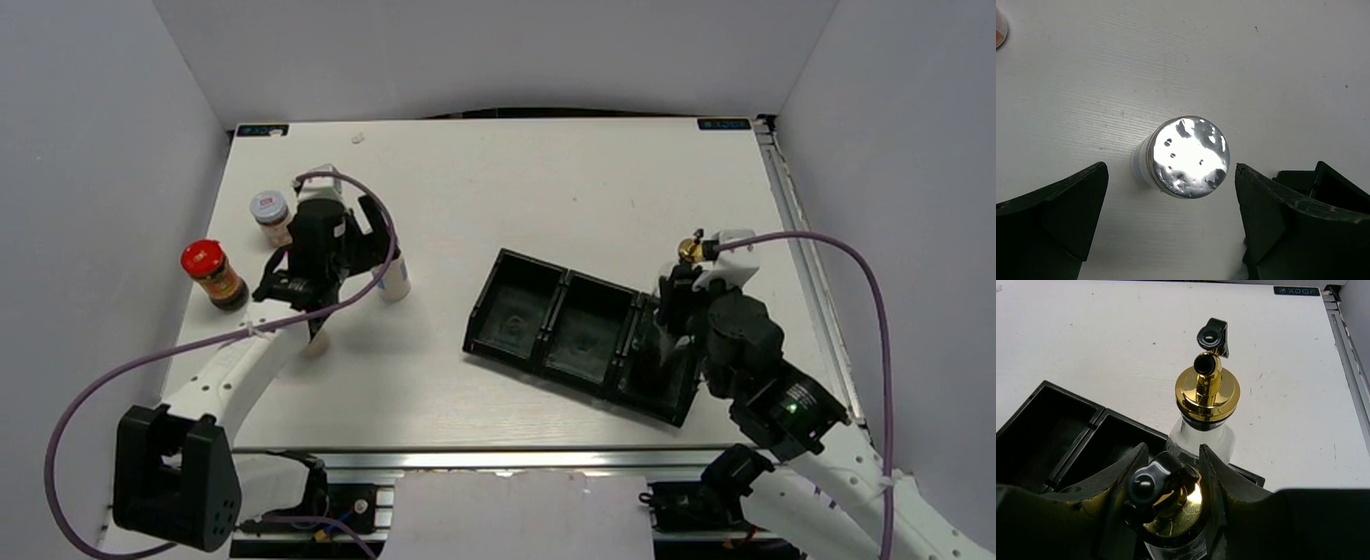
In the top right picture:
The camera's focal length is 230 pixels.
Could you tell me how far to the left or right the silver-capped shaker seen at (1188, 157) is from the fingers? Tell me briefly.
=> For the silver-capped shaker seen at (1188, 157): 1.2 centimeters right.
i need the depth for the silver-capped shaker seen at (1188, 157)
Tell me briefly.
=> Close to 15.2 centimeters.
